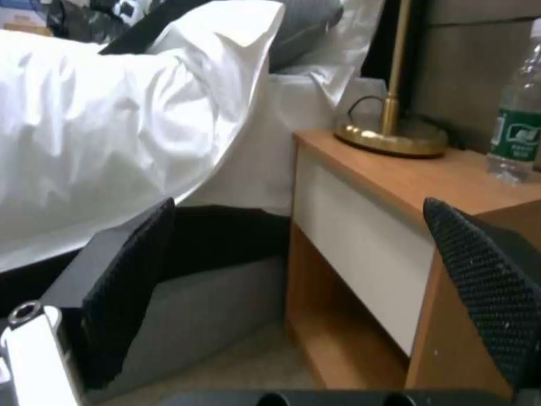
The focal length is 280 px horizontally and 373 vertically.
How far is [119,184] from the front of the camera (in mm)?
471

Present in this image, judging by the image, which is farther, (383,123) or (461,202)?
(383,123)

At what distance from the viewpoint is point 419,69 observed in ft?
2.211

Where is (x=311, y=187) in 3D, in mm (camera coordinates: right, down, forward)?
(85, -24, 578)

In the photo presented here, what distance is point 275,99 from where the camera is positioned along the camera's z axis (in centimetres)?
58.2

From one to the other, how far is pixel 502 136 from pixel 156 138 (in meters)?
0.554

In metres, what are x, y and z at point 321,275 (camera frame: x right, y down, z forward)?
(0.130, 0.139, 0.717)

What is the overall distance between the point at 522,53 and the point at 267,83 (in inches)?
18.06

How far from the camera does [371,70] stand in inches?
27.89

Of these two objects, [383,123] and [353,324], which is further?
[353,324]

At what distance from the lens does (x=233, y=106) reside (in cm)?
48.8

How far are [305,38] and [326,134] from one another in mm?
160

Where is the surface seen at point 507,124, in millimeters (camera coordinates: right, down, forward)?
(358, -89, 420)

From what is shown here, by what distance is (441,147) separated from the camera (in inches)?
19.41

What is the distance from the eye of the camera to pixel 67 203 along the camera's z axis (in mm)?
465

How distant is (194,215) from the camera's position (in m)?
0.587

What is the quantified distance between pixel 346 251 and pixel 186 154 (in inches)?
12.00

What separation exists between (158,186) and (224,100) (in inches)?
6.12

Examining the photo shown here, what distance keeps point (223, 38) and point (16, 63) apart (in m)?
0.319

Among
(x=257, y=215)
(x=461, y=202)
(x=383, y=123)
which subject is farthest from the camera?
(x=257, y=215)

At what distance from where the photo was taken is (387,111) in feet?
1.750

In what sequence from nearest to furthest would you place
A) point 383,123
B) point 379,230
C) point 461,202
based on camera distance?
1. point 461,202
2. point 379,230
3. point 383,123
